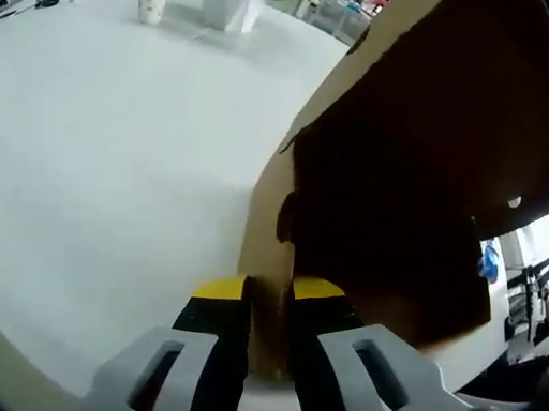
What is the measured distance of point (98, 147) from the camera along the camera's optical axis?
0.162 m

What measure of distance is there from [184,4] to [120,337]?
744 mm

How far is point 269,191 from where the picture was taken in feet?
0.502

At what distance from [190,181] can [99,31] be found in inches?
15.78

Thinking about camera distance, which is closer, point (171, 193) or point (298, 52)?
point (171, 193)

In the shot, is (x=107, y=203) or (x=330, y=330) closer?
(x=330, y=330)

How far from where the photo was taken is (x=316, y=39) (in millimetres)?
634

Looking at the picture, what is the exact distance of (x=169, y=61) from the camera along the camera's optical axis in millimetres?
262

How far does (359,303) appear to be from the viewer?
0.186 m

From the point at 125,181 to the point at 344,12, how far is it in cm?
270.9

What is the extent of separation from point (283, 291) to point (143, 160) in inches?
6.62

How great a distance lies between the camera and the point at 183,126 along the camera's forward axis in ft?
0.710

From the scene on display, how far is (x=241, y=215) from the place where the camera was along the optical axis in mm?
197

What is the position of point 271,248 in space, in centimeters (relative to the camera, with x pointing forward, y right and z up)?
(12.0, -0.1, -2.3)

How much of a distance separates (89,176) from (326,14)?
9.830 ft

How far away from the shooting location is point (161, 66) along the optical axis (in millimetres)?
249

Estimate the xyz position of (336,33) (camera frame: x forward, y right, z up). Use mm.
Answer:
(1920, 726, 1869)

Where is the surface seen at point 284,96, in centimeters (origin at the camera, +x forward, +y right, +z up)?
(32.3, 1.7, 16.7)

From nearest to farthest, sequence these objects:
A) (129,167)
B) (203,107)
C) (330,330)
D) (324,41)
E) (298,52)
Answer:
(330,330), (129,167), (203,107), (298,52), (324,41)

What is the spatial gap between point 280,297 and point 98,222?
0.148m

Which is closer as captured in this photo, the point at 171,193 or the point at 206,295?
the point at 206,295

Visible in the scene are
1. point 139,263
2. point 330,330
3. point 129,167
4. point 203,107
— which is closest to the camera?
point 330,330

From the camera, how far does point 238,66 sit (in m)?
0.320
